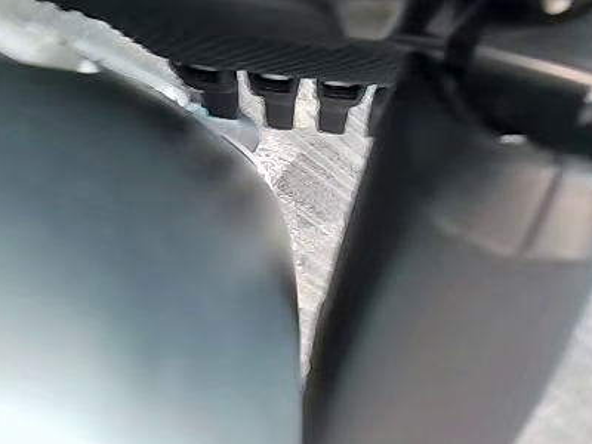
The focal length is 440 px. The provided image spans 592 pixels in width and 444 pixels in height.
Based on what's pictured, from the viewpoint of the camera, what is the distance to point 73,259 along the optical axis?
0.108m

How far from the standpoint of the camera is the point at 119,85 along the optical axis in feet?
0.380

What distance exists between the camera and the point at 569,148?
0.162 ft

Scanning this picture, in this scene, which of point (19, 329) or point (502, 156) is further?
point (19, 329)

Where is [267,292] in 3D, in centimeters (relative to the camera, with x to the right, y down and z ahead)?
(-0.6, 1.5, 9.9)

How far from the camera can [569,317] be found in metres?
0.058

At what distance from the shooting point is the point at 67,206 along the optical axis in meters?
0.087

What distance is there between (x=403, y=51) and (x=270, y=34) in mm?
28

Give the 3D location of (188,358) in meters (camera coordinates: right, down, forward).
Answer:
(-0.020, 0.025, 0.086)

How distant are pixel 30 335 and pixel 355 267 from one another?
70 mm

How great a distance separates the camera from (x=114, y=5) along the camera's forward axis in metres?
0.077

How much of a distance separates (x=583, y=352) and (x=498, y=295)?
880 mm

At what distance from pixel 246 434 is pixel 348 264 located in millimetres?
35

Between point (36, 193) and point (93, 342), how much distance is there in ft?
0.125

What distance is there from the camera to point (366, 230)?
0.060 metres

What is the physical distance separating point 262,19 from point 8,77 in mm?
62

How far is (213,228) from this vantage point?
10.6 cm

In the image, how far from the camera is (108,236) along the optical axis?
104mm

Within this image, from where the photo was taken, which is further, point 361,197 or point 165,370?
point 165,370

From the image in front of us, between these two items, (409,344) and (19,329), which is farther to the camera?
(19,329)

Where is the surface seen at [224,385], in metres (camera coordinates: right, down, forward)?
(-0.012, 0.029, 0.081)
